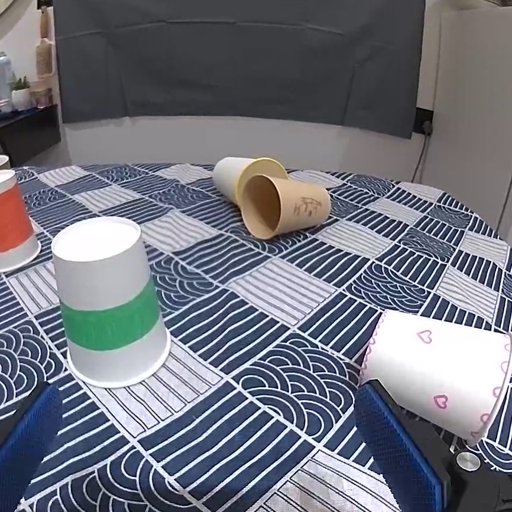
Input: Which way across the photo must the brown cup located at <285, 205> be dragged so that it reaches the orange-banded cup located at <5, 237>? Answer right or left.
Output: left
Input: If the robot picked up the brown cup located at <285, 205> and carried it to the pink-marked white cup located at <449, 373>, would that object end up farther from the camera or closer to it than where it started?
Output: closer
Input: Which way along the image's horizontal axis does the pink-marked white cup located at <449, 373> need to go to meet the brown cup located at <285, 205>? Reply with left or right.
Output: left
Input: quick one: in the image, would the pink-marked white cup located at <449, 373> go down or up to get to the brown cup located at <285, 205>?
Output: up
Input: To head to the orange-banded cup located at <5, 237>, should the pink-marked white cup located at <449, 373> move down or up in the image?
Output: up
